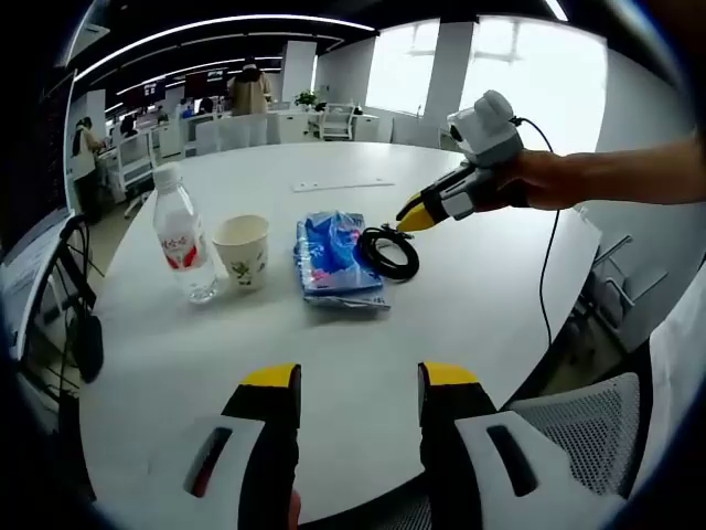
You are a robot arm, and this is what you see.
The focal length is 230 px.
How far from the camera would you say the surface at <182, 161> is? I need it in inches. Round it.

Somewhere near 29in.

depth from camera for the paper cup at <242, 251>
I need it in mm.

I'd estimate 232mm.

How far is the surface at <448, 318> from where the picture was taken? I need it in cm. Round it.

Roughly 29cm.

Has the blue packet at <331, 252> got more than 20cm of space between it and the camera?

Yep

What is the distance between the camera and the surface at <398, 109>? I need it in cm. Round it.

That's 334cm.

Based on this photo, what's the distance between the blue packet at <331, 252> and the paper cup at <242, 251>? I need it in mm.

It comes to 118mm.

